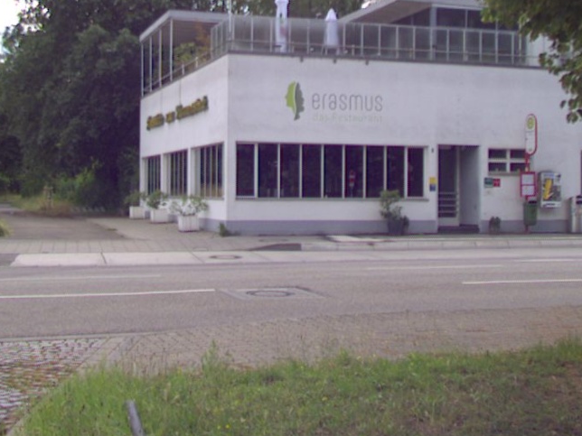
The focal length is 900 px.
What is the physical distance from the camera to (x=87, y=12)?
126 ft

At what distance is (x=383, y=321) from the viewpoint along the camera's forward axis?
33.4 ft

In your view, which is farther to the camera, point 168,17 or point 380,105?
point 168,17

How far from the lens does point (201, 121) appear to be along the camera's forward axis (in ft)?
88.5

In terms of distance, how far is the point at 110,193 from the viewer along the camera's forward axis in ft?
141

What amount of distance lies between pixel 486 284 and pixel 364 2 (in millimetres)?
37296

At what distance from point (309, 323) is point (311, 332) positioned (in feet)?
4.94

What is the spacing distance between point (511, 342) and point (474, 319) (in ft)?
4.76

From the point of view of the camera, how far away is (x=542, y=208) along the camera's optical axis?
2774 centimetres

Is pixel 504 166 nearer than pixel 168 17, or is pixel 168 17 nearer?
pixel 504 166

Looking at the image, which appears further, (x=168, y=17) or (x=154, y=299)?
(x=168, y=17)

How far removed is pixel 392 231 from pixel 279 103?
4.80m

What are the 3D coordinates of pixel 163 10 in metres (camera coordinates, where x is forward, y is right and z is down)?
(38.36, -5.57, -8.75)

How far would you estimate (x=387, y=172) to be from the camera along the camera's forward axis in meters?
26.4

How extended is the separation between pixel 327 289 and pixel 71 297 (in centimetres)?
405

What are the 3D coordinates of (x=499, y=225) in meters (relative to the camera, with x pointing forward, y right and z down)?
(27.53, 6.15, 0.19)

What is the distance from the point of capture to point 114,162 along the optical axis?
3908 cm

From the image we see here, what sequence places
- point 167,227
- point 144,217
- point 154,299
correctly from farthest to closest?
point 144,217 > point 167,227 > point 154,299

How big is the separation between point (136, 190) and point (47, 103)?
229 inches

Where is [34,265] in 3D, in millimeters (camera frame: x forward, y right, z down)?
(20840, -6023, 1090)

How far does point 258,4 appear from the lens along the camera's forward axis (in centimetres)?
4599

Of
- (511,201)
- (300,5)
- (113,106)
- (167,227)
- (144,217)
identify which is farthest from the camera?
(300,5)

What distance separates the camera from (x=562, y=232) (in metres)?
28.3
